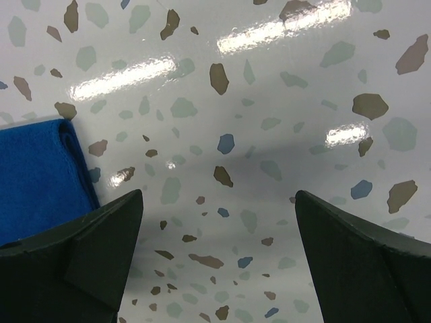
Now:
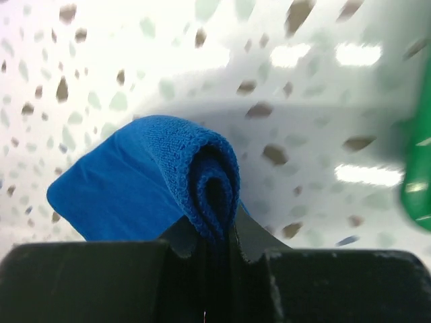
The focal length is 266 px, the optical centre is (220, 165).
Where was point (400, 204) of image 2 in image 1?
out of view
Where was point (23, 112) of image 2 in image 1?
out of view
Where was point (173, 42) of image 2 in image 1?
out of view
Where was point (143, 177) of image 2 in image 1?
out of view
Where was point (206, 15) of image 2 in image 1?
out of view
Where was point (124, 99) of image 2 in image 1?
out of view
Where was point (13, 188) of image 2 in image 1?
out of view
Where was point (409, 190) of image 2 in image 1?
out of view
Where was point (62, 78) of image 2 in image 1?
out of view
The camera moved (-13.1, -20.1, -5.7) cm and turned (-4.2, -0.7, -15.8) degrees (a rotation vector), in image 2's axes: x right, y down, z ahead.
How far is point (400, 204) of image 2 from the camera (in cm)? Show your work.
Match in image 1: out of view, so can't triangulate
Depth by eye ≈ 19.9 cm
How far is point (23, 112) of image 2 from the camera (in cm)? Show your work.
Match in image 1: out of view, so can't triangulate
Depth by eye ≈ 28.9 cm
